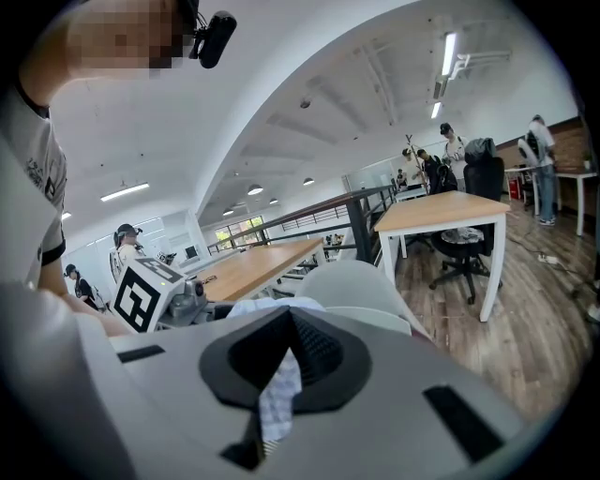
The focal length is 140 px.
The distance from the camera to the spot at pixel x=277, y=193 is 785 centimeters.
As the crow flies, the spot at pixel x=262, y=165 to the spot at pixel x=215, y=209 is 283 centimeters.
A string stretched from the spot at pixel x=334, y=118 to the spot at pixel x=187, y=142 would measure 427 centimeters.
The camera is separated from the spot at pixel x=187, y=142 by 254 centimeters.
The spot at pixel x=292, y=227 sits 735 centimeters from the camera.
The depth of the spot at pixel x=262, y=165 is 530 centimeters.
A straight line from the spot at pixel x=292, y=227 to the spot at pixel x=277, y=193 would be 225 centimeters long.
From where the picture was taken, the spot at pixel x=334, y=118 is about 364 centimeters away.
